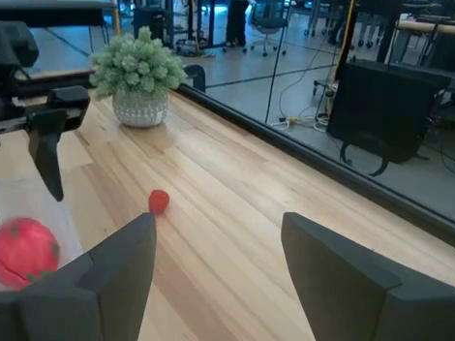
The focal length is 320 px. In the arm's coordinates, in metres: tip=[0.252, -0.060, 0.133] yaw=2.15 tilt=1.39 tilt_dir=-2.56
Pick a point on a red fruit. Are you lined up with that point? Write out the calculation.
Red fruit: pixel (23, 242)
Where the gripper would land, going straight down: below the picture
Error right in the picture: about -0.144 m
Error up in the picture: about 0.093 m
Picture right, in the arm's axes = (cos(yaw), sin(yaw)) = (cos(2.15), sin(2.15)) = (-0.547, 0.837)
Picture up, in the arm's axes = (-sin(yaw), cos(yaw)) = (-0.837, -0.547)
Move = error right * picture right + error up * picture up = -0.144 * (-0.547, 0.837) + 0.093 * (-0.837, -0.547) = (0.001, -0.171) m
Goal = tip + move = (0.252, -0.060) + (0.001, -0.171) = (0.253, -0.231) m
Distance to move = sqrt(0.001^2 + (-0.171)^2) = 0.171 m
Lined up (within 0.02 m)? 0.171 >= 0.02, so no
